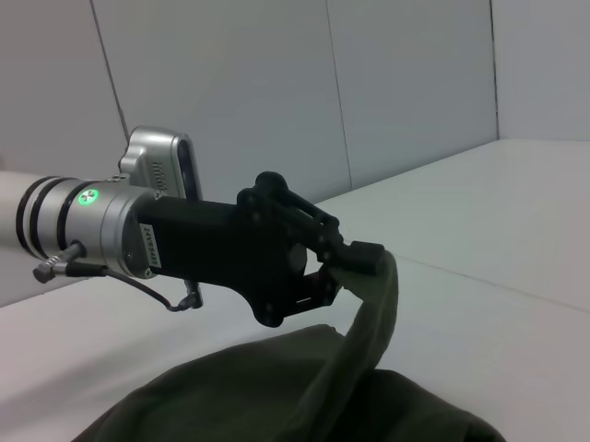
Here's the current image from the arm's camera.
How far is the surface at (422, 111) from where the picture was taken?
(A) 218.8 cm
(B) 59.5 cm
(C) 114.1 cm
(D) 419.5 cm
(C)

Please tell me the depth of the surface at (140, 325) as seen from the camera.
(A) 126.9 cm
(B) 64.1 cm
(B)

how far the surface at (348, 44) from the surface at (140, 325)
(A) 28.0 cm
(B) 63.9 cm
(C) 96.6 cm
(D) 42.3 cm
(B)

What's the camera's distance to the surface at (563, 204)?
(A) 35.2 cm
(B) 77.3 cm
(B)

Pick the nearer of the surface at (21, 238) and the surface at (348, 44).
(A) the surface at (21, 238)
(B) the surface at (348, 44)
(A)

